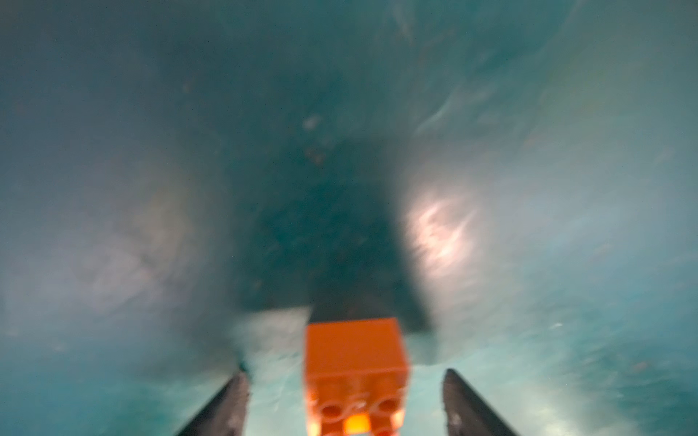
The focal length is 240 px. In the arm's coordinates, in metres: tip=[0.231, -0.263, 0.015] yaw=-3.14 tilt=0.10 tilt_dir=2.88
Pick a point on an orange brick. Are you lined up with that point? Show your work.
Orange brick: pixel (355, 362)
Going straight down, the gripper lands at: (345, 368)
Error right in the picture ≈ 0.001 m
Error up in the picture ≈ 0.024 m
Picture right, in the arm's axes = (cos(yaw), sin(yaw)) = (cos(-3.14), sin(-3.14)) = (-1.000, -0.002)
Picture up, in the arm's axes = (-sin(yaw), cos(yaw)) = (0.002, -1.000)
Move = error right × picture right + error up × picture up = 0.001 × (-1.000, -0.002) + 0.024 × (0.002, -1.000) = (-0.001, -0.024) m
Goal = tip + move = (0.231, -0.263) + (-0.001, -0.024) = (0.230, -0.287) m
Length of the move = √((-0.001)² + (-0.024)²) = 0.024 m
Lined up (within 0.02 m)? 0.024 ≥ 0.02, so no
